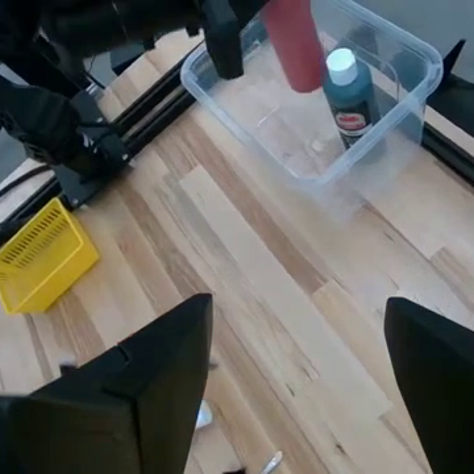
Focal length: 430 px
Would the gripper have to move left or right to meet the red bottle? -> Right
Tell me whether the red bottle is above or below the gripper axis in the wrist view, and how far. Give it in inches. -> 2.5 in up
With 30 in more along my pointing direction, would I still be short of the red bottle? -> No
